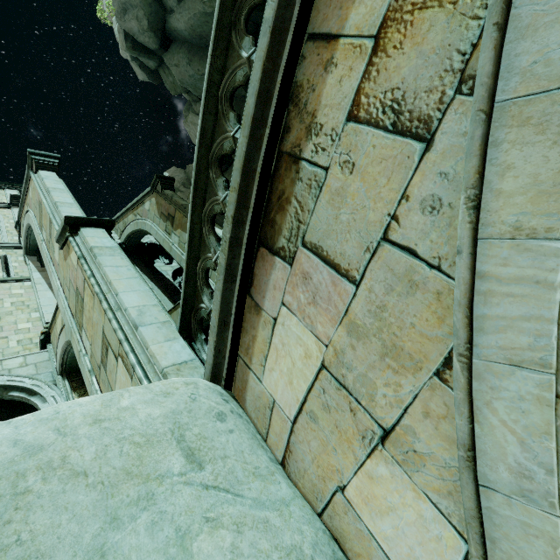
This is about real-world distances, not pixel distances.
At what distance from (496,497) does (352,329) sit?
1099mm

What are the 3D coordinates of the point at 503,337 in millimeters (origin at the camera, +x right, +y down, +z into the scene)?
(1046, 268, 1311)

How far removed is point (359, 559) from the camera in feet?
6.93

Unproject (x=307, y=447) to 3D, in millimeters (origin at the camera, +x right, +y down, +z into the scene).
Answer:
(236, 1433, 2395)

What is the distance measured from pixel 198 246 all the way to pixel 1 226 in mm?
19587

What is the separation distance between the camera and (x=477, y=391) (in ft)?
4.59

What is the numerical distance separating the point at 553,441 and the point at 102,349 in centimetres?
555

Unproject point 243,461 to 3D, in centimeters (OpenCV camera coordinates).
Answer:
(-30, 151, 234)

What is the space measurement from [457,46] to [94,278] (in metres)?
5.41

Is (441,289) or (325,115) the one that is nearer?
(441,289)

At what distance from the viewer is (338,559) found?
2.09 m

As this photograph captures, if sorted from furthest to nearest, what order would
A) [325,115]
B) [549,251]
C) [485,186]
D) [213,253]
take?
[213,253]
[325,115]
[485,186]
[549,251]

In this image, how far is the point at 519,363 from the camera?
1278 mm

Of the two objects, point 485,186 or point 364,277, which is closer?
point 485,186

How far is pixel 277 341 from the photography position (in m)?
2.55

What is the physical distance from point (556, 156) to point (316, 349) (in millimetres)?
1749

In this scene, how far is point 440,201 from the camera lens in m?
1.56

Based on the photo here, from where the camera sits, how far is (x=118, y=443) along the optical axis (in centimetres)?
196

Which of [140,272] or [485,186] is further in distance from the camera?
[140,272]

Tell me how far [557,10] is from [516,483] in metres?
2.04

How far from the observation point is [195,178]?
3.51 m

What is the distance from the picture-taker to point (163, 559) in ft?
5.18

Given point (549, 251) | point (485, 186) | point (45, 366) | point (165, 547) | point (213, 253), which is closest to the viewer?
point (549, 251)
